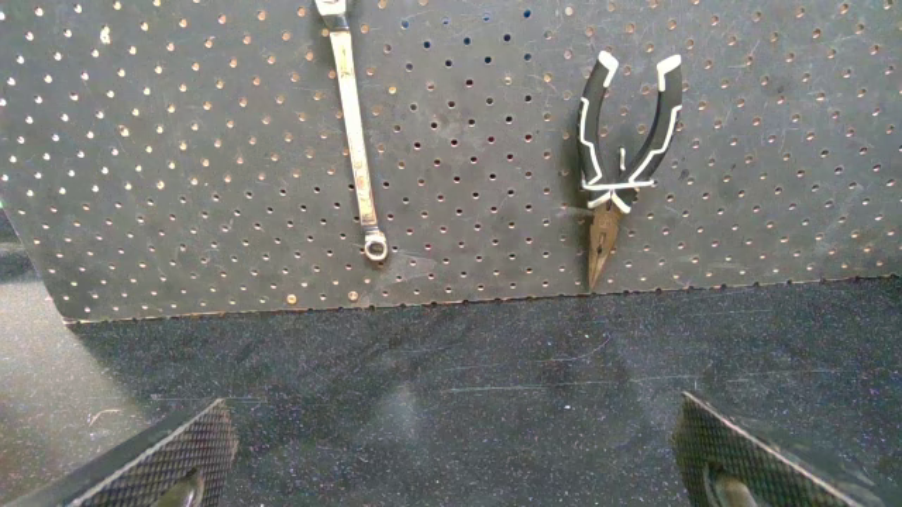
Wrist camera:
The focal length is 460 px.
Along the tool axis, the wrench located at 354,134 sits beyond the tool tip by 0.247 metres.
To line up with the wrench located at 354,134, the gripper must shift left.
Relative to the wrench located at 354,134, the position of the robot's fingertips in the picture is lower.
